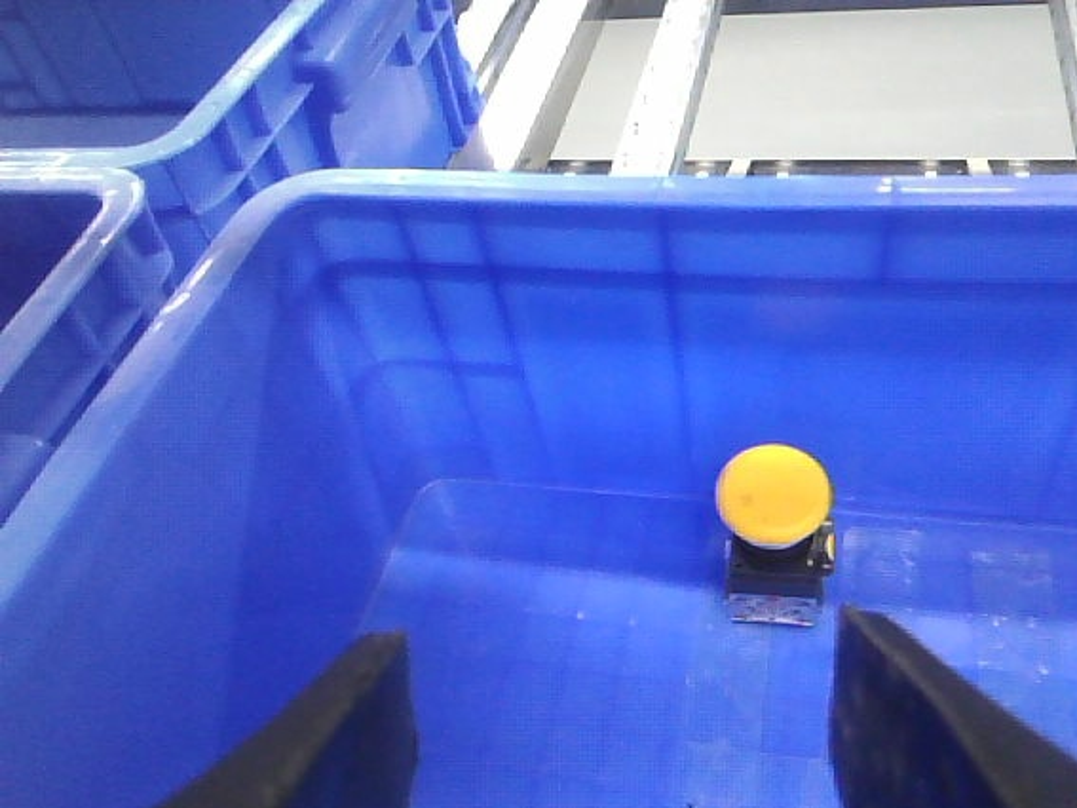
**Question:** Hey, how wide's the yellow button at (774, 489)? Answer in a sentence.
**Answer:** Side to side, the width of the yellow button at (774, 489) is about 0.037 metres.

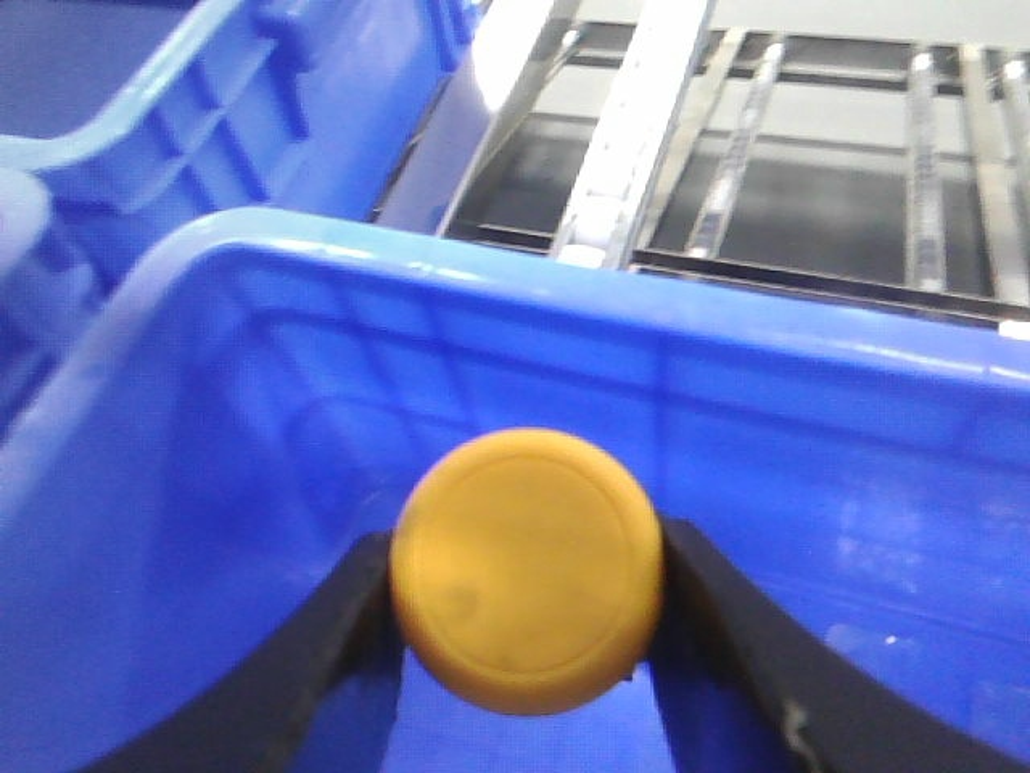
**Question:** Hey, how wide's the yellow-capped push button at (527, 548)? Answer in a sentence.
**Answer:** Side to side, the width of the yellow-capped push button at (527, 548) is about 0.033 metres.

